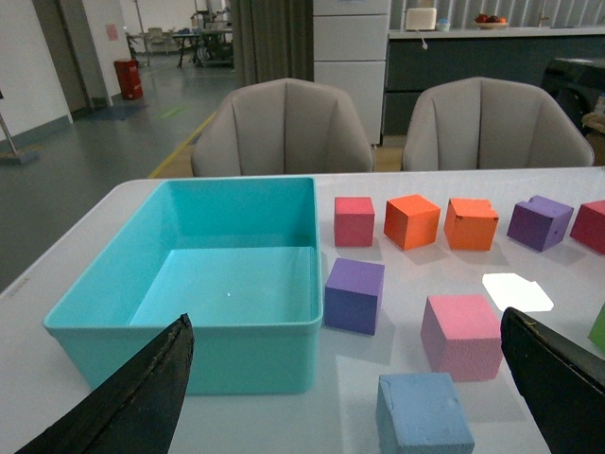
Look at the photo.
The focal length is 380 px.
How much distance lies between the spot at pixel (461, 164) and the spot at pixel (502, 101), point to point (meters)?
0.197

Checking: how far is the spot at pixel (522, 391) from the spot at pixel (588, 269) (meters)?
0.565

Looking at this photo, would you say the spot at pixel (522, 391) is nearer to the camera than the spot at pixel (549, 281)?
Yes

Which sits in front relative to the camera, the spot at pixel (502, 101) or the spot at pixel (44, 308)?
spot at pixel (44, 308)

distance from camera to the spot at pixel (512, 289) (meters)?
0.498

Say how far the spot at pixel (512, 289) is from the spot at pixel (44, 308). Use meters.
0.620

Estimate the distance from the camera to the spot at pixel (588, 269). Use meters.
0.532

